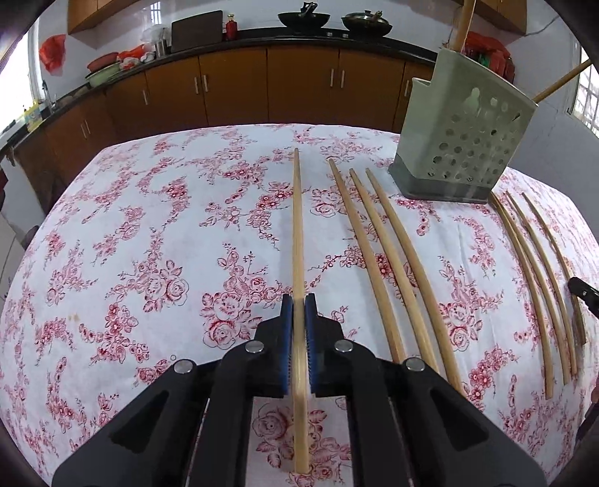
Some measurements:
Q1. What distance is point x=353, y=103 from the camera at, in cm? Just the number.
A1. 109.7

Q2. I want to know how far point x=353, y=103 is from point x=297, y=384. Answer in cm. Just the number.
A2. 134.6

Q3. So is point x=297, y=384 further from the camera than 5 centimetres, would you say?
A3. yes

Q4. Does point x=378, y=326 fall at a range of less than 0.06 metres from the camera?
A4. no

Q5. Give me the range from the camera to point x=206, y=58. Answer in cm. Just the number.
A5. 85.1

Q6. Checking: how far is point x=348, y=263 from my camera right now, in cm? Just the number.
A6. 14.7

